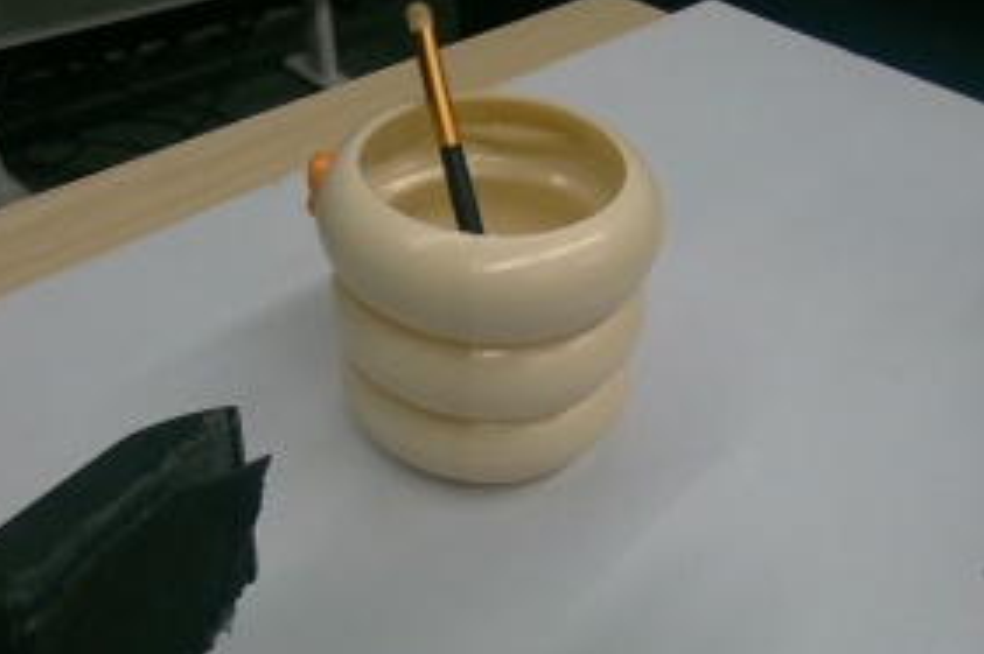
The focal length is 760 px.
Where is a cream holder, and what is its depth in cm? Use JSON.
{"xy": [488, 323], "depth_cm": 20.6}
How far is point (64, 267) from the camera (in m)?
0.356
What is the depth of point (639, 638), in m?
0.233
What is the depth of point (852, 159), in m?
0.442
